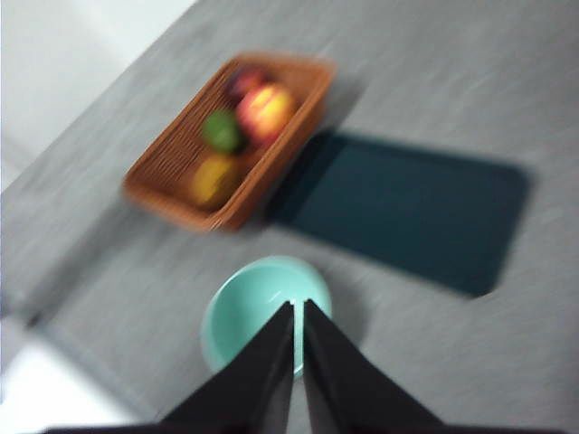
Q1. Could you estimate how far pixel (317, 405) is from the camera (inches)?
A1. 3.8 in

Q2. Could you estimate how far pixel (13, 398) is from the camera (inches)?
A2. 18.8 in

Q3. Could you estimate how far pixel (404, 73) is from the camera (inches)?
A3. 22.5 in

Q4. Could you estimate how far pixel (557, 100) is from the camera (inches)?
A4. 18.3 in

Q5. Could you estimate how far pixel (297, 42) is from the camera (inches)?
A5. 27.7 in

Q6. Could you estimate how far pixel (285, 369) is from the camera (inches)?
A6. 3.8 in

